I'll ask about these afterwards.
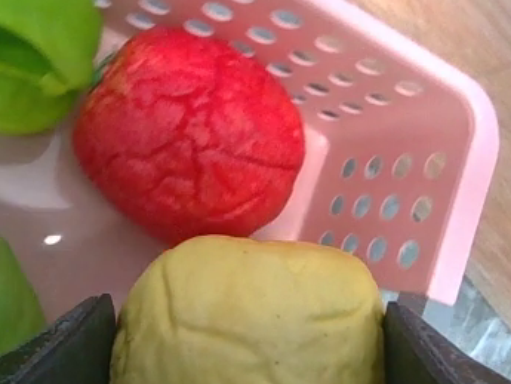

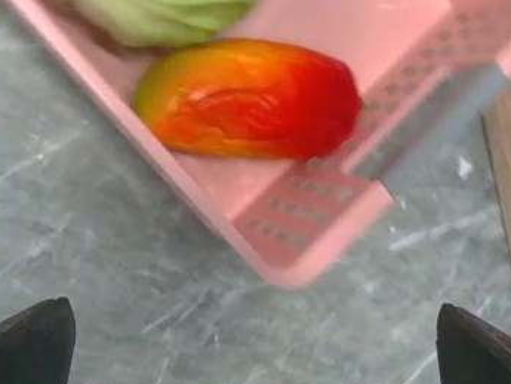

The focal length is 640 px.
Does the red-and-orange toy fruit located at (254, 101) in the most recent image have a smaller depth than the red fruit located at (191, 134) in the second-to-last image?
No
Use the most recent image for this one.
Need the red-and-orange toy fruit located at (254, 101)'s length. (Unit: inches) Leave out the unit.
4.2
